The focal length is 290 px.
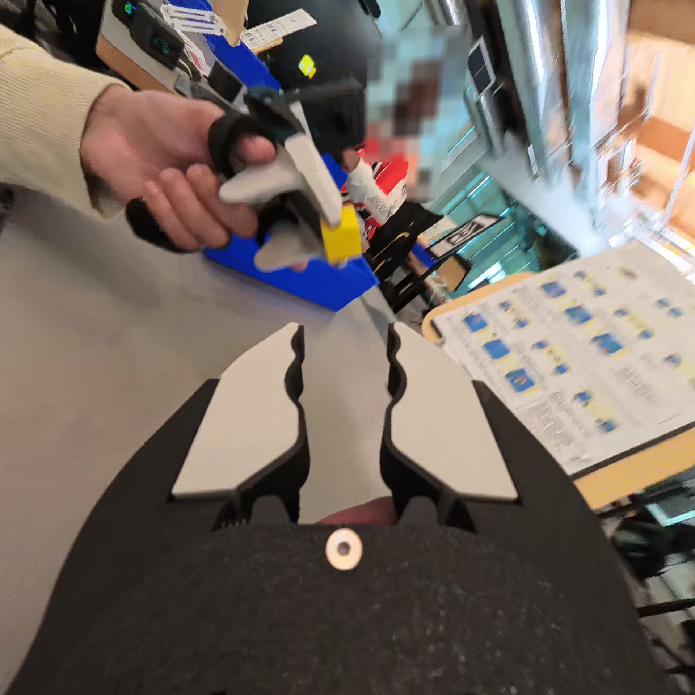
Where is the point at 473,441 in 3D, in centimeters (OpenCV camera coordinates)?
(3.2, 2.3, 7.3)

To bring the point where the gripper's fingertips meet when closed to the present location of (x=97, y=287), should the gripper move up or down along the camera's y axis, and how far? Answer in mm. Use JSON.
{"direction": "up", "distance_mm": 41}

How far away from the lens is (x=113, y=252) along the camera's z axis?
0.931 feet

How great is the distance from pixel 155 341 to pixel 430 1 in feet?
20.084

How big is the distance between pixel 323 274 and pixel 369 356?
18.7 cm

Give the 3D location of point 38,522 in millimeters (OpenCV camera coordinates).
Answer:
(-156, 89, 148)

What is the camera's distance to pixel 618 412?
38.6 cm

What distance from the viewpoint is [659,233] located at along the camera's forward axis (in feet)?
12.452

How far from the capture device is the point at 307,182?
0.157 m

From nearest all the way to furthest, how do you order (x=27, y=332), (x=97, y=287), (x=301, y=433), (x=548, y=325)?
1. (x=301, y=433)
2. (x=27, y=332)
3. (x=97, y=287)
4. (x=548, y=325)

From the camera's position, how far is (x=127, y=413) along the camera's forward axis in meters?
0.207

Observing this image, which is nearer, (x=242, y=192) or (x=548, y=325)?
(x=242, y=192)

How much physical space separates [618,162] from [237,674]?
5563 mm

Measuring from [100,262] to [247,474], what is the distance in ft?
1.002

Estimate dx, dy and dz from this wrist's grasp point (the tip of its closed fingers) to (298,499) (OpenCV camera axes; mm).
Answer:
(-43, 147, 119)

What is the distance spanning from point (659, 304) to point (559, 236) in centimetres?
550.3

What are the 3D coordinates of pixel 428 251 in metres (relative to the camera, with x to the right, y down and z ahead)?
(0.393, -0.466, 1.418)

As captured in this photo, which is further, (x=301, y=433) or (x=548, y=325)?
(x=548, y=325)

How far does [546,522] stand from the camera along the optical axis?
2.24 inches

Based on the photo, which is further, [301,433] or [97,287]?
[97,287]

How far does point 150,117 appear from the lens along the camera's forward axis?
19.4 cm

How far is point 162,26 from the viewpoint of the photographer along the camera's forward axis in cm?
55.4

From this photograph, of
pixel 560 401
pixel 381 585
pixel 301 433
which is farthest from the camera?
pixel 560 401

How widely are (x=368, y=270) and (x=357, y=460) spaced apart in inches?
13.67

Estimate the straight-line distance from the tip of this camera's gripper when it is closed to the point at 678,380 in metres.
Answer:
0.517

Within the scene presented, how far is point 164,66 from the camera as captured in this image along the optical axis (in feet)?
1.978

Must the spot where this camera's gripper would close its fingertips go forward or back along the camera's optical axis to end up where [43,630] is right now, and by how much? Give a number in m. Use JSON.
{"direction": "back", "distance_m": 0.100}
